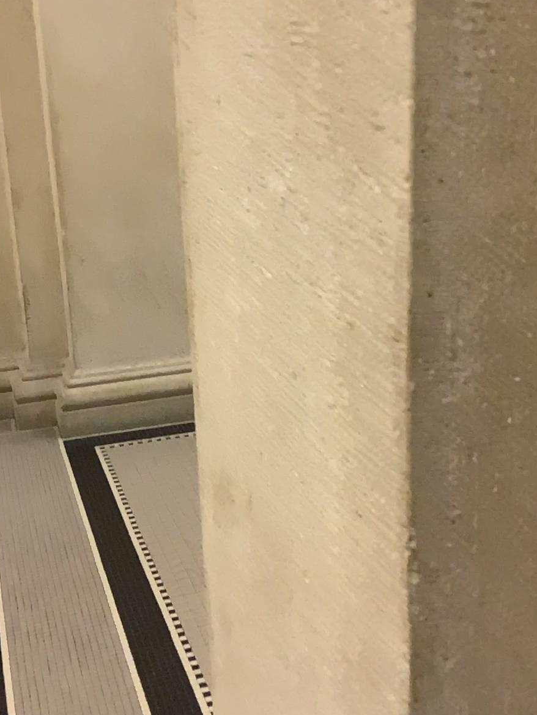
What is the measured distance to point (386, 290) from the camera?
1.76 feet

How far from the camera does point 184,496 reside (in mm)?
3590

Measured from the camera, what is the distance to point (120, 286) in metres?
4.18

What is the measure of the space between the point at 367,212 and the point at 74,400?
12.9ft

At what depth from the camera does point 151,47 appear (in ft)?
12.8

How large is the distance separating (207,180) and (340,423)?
32 centimetres

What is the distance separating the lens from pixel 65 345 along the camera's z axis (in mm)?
4276

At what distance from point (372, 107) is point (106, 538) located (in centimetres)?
295

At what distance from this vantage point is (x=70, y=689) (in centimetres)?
253

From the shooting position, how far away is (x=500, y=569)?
0.60m

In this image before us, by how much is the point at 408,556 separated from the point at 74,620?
244 cm

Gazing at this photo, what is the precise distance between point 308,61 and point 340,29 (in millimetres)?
59

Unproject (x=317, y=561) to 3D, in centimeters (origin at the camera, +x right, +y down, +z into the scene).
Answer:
(4, 15, 73)

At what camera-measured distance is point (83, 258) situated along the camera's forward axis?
415 cm

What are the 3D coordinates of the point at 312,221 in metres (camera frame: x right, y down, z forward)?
(0.03, -0.09, 0.64)

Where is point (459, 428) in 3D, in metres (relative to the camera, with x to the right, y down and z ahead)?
(0.11, 0.04, 0.56)

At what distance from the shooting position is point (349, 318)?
1.98 feet
